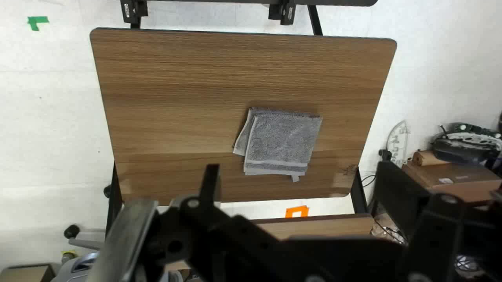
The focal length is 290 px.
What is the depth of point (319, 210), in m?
1.763
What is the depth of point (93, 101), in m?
1.242
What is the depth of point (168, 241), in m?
0.102
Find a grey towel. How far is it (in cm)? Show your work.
Pixel: (282, 138)
Edge pixels: (237, 138), (313, 149)
Size in pixels = √((313 − 237)² + (149 − 138)²) = 77 px
True size ≈ 20.1 cm
Distance = focal length × true size ÷ size in pixels = 290 × 20.1 ÷ 77 = 75.7 cm
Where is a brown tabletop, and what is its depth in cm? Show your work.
Pixel: (169, 98)
Edge pixels: (105, 115), (370, 124)
Size in pixels = √((370 − 105)² + (124 − 115)²) = 265 px
True size ≈ 63.6 cm
Distance = focal length × true size ÷ size in pixels = 290 × 63.6 ÷ 265 = 69.6 cm
